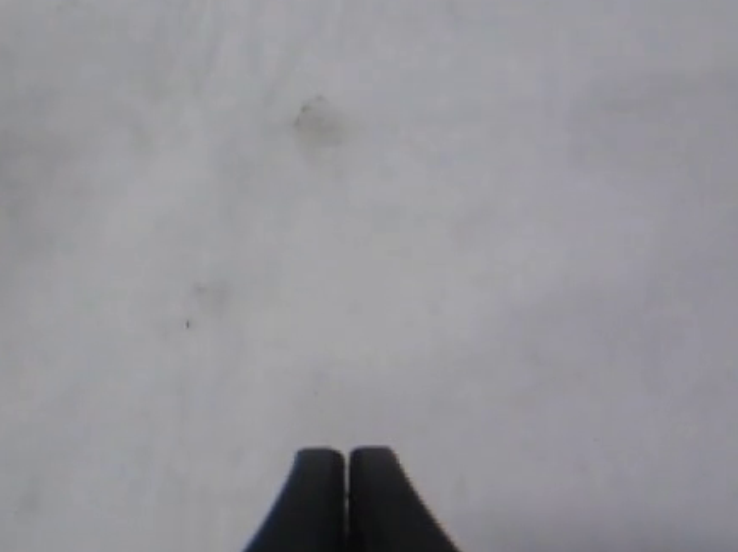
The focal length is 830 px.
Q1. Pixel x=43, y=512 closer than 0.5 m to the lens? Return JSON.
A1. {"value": true}

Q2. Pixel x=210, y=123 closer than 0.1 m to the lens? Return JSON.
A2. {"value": false}

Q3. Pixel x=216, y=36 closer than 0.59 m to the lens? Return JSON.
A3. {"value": true}

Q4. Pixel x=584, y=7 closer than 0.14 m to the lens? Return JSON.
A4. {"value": false}

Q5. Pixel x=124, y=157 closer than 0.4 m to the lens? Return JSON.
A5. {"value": true}

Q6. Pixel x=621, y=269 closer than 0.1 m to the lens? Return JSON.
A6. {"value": false}

